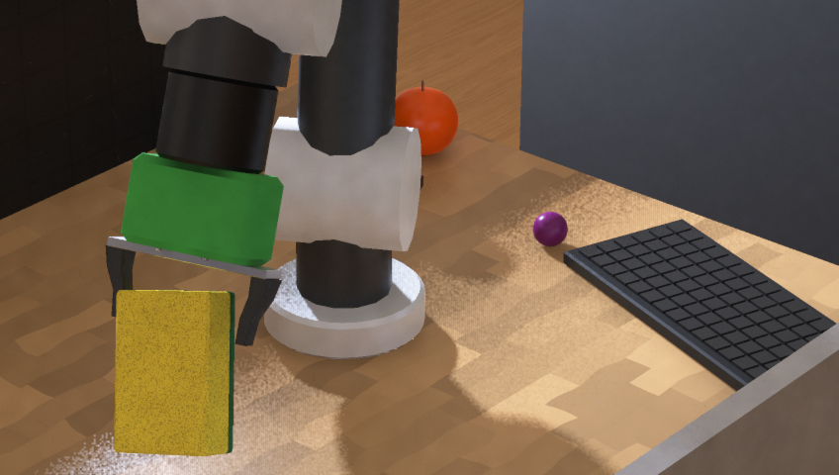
Camera distance of the sponge @ x=174, y=372? (in cm) Round it.
=> 179 cm.
distance from camera to the keyboard @ x=701, y=299? (in cm) Round it.
=> The keyboard @ x=701, y=299 sits about 240 cm away.
What is the depth value of the ball @ x=550, y=229? (in cm) Round it.
=> It's about 250 cm away.
